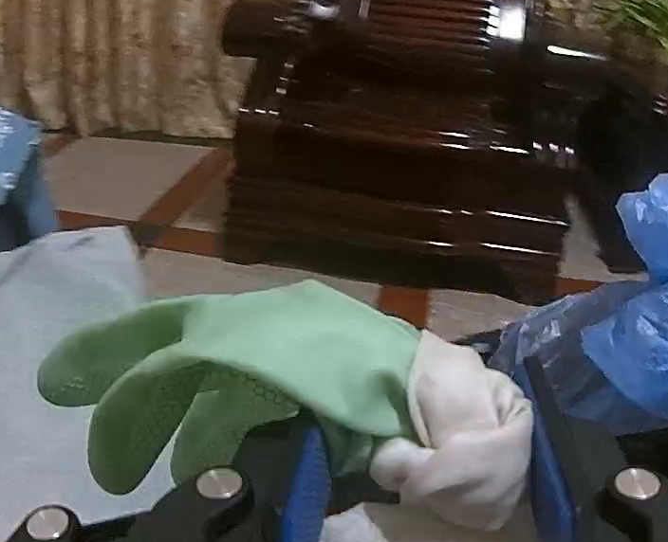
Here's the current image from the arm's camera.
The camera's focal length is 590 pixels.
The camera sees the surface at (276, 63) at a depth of 4.2 feet.
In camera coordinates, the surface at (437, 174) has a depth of 4.0 feet.
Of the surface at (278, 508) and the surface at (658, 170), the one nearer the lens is the surface at (278, 508).
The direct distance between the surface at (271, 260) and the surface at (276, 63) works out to 1.6 feet.
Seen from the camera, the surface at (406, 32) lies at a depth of 5.4 feet.
